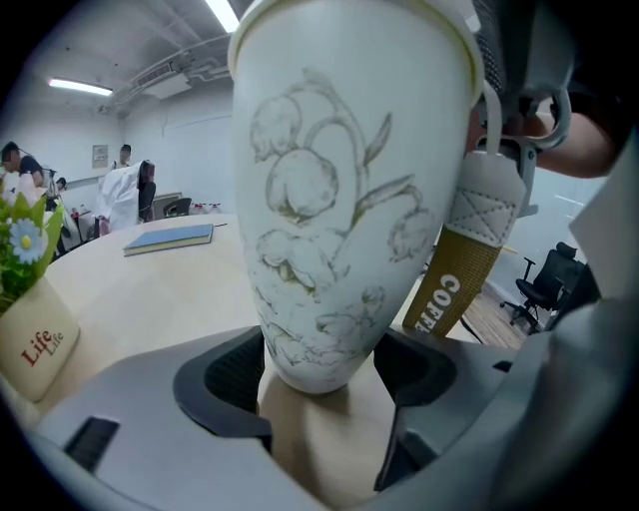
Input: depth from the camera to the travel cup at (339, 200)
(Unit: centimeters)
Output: 3.3
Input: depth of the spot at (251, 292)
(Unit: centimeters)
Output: 18.1
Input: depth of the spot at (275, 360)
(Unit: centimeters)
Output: 7.3
